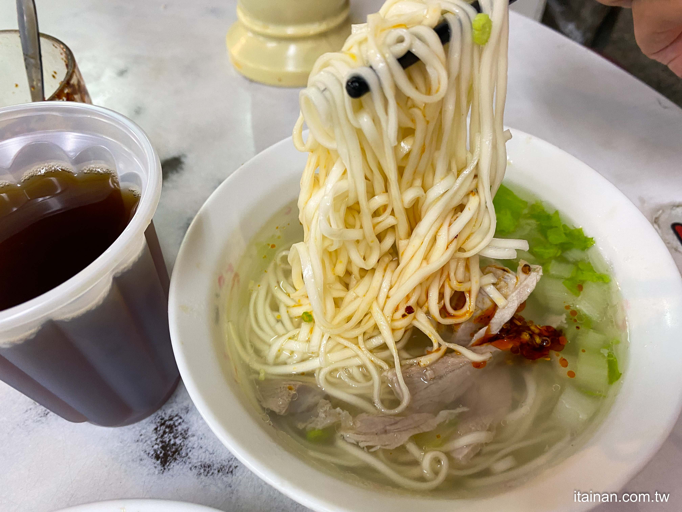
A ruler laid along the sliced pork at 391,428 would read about forty-five millimetres.
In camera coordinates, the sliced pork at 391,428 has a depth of two hundred one millimetres.
